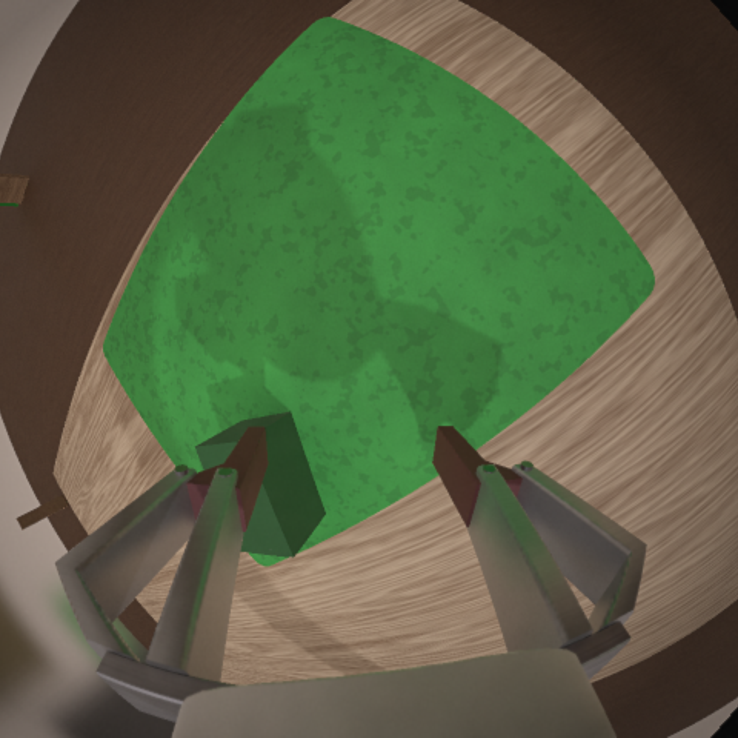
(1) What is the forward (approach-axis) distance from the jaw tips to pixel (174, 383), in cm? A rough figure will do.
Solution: 8
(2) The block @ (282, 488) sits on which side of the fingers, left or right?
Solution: left
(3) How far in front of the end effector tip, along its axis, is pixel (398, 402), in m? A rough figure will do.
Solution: 0.02
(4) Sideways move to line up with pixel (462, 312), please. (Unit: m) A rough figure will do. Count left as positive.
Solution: -0.05
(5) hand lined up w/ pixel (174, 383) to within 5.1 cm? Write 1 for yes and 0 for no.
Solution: 0
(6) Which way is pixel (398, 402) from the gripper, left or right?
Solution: right
